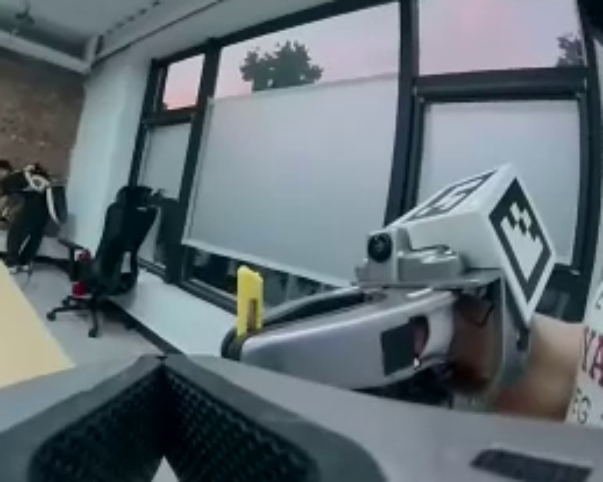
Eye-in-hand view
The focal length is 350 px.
| lens-to-spot at pixel x=350, y=345 distance | 0.16 meters |
| the spot at pixel x=285, y=334 or the spot at pixel x=201, y=259 farther away | The spot at pixel x=201, y=259 |
| larger camera distance the spot at pixel x=187, y=324 or the spot at pixel x=427, y=61 | The spot at pixel x=187, y=324 |
| the spot at pixel x=457, y=280 z-depth | 0.19 meters |
| estimated depth of the spot at pixel x=448, y=89 | 1.85 meters |
| est. distance the spot at pixel x=457, y=280 to the spot at pixel x=350, y=345 | 0.07 meters |
| the spot at pixel x=448, y=89 → the spot at pixel x=427, y=61 length | 0.25 meters |
| Euclidean distance the spot at pixel x=187, y=324 to the spot at pixel x=285, y=334 | 2.59 meters |
